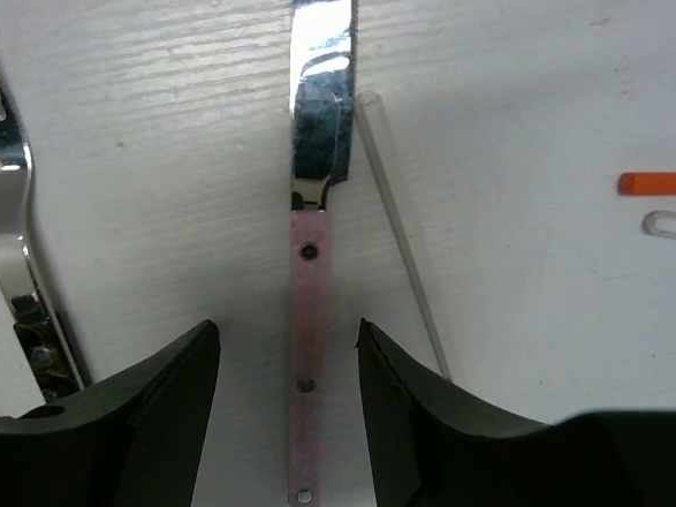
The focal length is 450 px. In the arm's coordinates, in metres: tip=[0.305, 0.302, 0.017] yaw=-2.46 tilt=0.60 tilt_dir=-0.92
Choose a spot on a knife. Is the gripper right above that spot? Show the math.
Knife: pixel (324, 23)
Going straight down, the gripper lands at: (288, 333)
Error right in the picture ≈ 0.010 m
Error up in the picture ≈ 0.093 m
Picture right, in the arm's axes = (cos(yaw), sin(yaw)) = (cos(-2.46), sin(-2.46)) = (-0.777, -0.630)
Picture up, in the arm's axes = (-sin(yaw), cos(yaw)) = (0.630, -0.777)
Move = error right * picture right + error up * picture up = 0.010 * (-0.777, -0.630) + 0.093 * (0.630, -0.777) = (0.051, -0.079) m
Goal = tip + move = (0.305, 0.302) + (0.051, -0.079) = (0.356, 0.223) m
Distance to move = sqrt(0.051^2 + (-0.079)^2) = 0.094 m
Lined up (within 0.02 m)? 0.094 >= 0.02, so no
